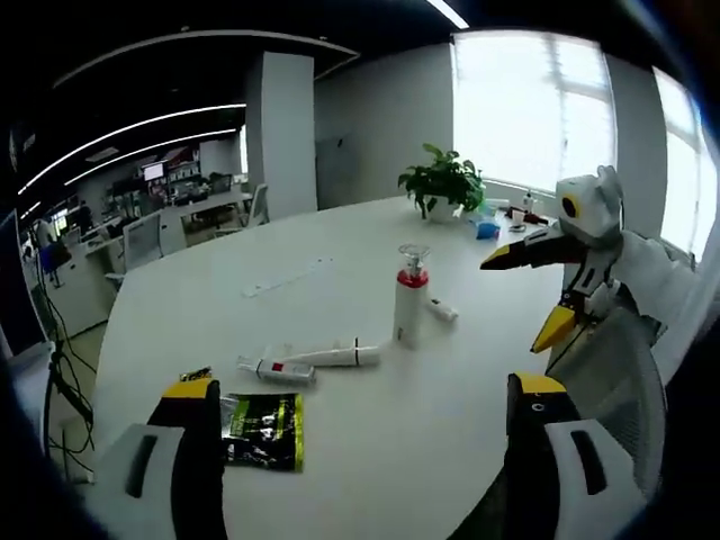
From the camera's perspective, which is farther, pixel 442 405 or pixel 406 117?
pixel 406 117

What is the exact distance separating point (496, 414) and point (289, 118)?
3.21m

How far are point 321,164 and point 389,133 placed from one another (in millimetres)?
1482

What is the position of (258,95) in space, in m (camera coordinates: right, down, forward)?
(-1.313, -2.165, 2.135)

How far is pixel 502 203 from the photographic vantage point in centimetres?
139.5

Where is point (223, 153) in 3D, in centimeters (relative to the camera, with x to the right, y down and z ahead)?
(-337.5, -279.2, 447.3)

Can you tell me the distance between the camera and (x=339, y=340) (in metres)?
0.35

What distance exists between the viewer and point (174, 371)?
0.29m

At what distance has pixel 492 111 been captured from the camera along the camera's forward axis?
1764 mm

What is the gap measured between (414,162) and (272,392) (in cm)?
280.6

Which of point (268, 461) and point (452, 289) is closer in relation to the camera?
point (268, 461)

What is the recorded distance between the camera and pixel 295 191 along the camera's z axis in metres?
2.86

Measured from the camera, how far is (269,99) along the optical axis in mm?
2161

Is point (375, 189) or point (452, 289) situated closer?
point (452, 289)

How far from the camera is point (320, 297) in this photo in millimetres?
515

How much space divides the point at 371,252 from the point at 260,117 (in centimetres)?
264.6

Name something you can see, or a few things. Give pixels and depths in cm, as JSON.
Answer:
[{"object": "sachet", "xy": [261, 430], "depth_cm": 23.0}, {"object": "plant", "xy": [446, 180], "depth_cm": 93.2}, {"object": "desk", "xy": [338, 450], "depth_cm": 22.0}, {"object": "bottle", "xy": [408, 297], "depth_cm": 33.0}, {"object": "small vial", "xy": [440, 309], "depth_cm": 42.7}, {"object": "smaller tube", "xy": [277, 368], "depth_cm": 30.0}]

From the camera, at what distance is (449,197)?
948 mm
